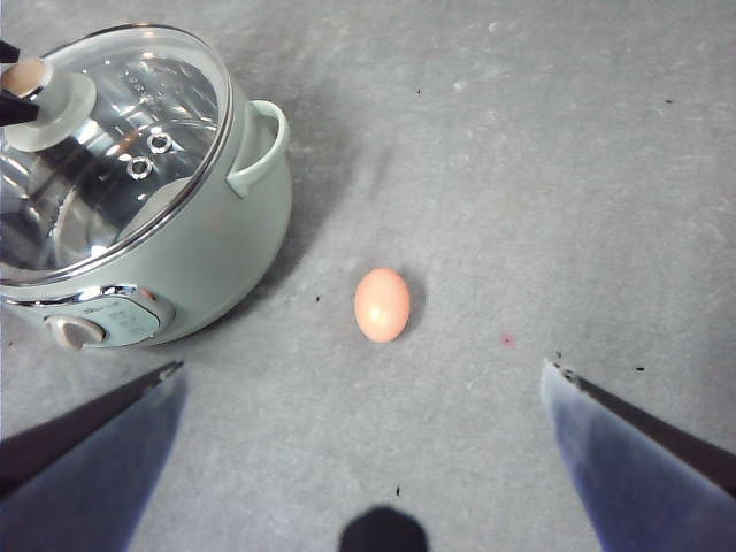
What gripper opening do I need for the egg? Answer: 4.2 cm
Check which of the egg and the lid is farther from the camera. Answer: the lid
